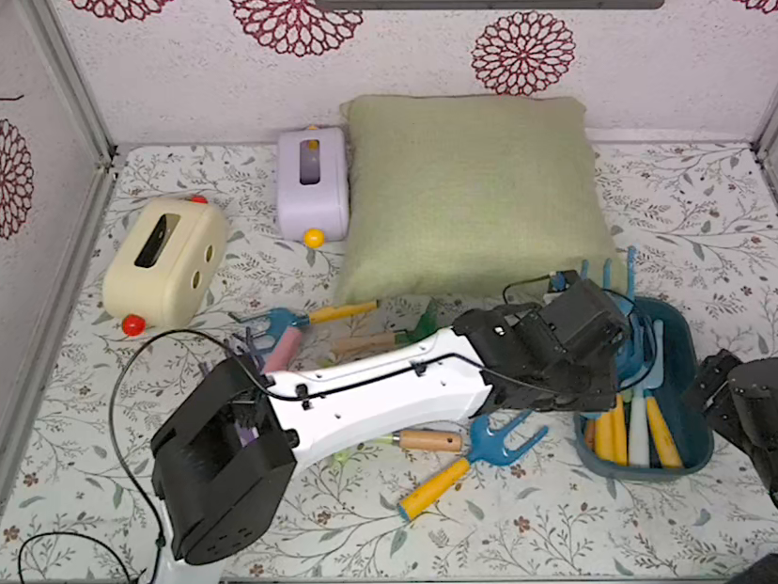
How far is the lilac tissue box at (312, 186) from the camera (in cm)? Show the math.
Real size ≈ 10.8 cm
Edge pixels: (277, 186), (348, 186)
Size in the image = 348 − 277 = 71 px
Focal length ≈ 700 px
Depth = focal length × real size / size in the image = 700 × 10.8 / 71 = 106.5 cm
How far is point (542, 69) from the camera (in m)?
1.18
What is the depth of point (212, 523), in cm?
45.8
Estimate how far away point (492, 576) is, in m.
0.81
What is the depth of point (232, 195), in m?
1.18
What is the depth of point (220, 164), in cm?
122.4
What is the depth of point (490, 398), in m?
0.58
